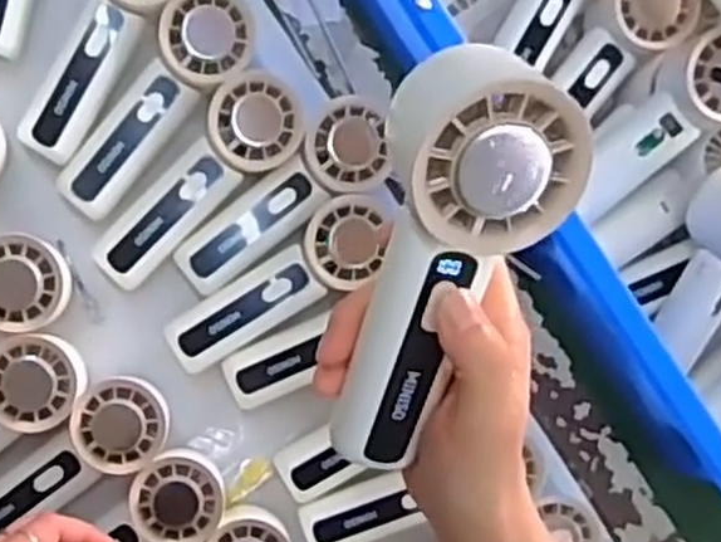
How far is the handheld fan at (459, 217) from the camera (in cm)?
33.7
